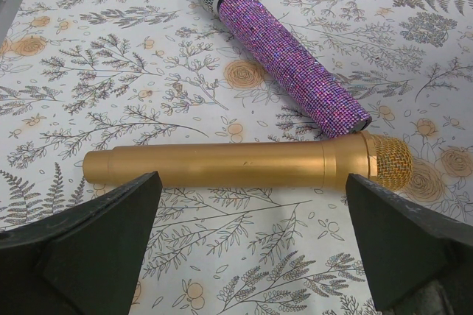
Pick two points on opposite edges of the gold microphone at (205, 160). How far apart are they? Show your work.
Physical span ≈ 23.1 cm
Edge pixels: (83, 160), (411, 160)
Apparent span = 411 - 83 = 328 px
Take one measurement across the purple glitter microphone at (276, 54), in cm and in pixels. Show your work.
Physical span ≈ 3.6 cm
Edge pixels: (264, 66), (294, 38)
Apparent span = sqrt((294 - 264)^2 + (66 - 38)^2) = 41 px
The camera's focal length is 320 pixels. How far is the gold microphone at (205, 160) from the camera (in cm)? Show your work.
Depth = focal length * physical span / apparent span = 320 * 23.1 / 328 = 22.5 cm
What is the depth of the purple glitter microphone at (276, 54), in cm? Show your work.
Depth = focal length * physical span / apparent span = 320 * 3.6 / 41 = 28.1 cm
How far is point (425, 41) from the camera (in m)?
0.345
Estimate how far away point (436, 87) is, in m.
0.309
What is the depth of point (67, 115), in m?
0.278
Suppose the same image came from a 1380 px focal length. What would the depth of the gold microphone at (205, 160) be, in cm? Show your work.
Depth = focal length * physical span / apparent span = 1380 * 23.1 / 328 = 97.2 cm
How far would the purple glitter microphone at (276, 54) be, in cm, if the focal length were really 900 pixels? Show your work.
Depth = focal length * physical span / apparent span = 900 * 3.6 / 41 = 79.0 cm
